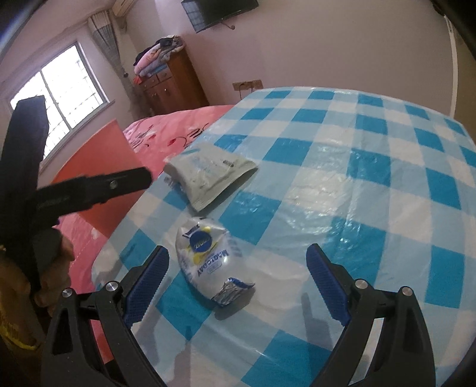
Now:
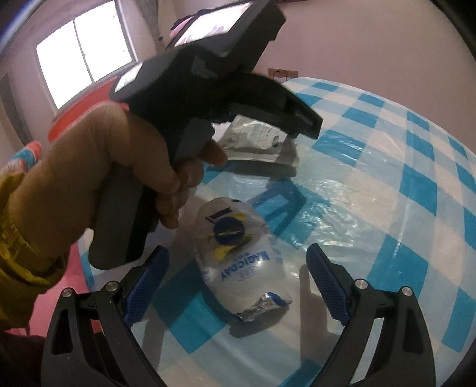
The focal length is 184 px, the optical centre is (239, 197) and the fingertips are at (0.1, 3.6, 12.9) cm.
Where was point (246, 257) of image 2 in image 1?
[212, 257]
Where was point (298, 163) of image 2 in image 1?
[252, 175]
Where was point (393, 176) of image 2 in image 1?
[340, 163]
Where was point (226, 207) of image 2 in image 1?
[196, 225]
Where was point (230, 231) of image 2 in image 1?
[201, 241]
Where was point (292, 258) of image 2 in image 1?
[253, 252]
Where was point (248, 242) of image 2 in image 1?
[215, 246]
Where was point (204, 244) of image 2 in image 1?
[184, 254]
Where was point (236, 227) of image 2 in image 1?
[205, 237]
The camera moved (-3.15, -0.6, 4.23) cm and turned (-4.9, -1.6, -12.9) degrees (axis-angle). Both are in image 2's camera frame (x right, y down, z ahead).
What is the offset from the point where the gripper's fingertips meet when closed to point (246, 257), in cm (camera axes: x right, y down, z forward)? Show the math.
Match in image 1: (212, 257)
Lens distortion: small
With the camera's turn undone = (212, 257) rotated by (4.9, 1.6, 12.9) degrees = (207, 233)
Disparity in x = 207 - 246 = -39 px
Pixels from centre = 207 - 239 = -32 px
Depth = (focal length · move right - pixels from centre · move ahead) / disparity = (184 · (-3.15) - (-32) · 4.23) / (-39) = (-579.6 - (-135.36)) / (-39) = -444.24 / (-39) = 11.4 cm
Right of the camera ≈ 0.4 cm
Down from the camera ≈ 3.9 cm
From the fingertips = (right, down, depth) - fingertips = (0.4, 3.9, 11.4) - (0.1, 3.6, 12.9) = (0.3, 0.3, -1.5) cm
Would the fingertips close on that exact spot? yes
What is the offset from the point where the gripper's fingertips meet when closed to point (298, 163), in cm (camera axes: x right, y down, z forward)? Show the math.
Match in image 1: (252, 175)
Lens distortion: too large to triangulate
Depth by eye ≈ 17.4 cm
Right of the camera ≈ 5.9 cm
Down from the camera ≈ -3.3 cm
From the fingertips = (right, down, depth) - fingertips = (5.9, -3.3, 17.4) - (0.1, 3.6, 12.9) = (5.8, -6.9, 4.5) cm
Would the fingertips close on that exact spot? no
